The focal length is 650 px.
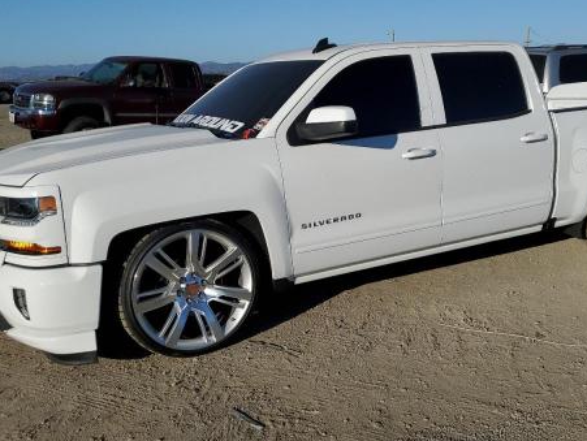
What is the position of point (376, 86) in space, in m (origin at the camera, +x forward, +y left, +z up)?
(4.26, -0.55, 0.88)

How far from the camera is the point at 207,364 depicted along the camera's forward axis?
12.3 feet

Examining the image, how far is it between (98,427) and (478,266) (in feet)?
10.6

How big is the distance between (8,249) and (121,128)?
4.61ft

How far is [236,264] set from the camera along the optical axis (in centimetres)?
386

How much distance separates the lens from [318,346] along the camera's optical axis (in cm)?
392

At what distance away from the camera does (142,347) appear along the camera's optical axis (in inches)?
155

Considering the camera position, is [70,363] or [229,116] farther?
[229,116]

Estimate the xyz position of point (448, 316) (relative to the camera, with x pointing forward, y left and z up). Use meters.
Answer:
(4.25, -1.02, -0.63)

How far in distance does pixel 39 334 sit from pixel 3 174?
873 mm

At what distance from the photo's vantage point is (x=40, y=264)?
3.40 m

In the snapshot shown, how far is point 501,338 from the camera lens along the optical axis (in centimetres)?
391

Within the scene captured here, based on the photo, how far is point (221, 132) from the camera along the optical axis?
410 cm

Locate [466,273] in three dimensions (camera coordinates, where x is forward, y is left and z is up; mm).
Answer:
(5044, -1356, -418)

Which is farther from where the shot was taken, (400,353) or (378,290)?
(378,290)

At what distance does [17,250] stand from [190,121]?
156cm

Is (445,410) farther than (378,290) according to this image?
No

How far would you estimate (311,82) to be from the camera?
4.11 metres

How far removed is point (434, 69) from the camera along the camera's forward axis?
446 cm

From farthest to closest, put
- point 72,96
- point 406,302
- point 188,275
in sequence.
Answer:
point 72,96
point 406,302
point 188,275

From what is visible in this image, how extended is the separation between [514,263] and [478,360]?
1859mm

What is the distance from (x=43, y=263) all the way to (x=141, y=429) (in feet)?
3.23

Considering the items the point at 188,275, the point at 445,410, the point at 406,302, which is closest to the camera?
the point at 445,410
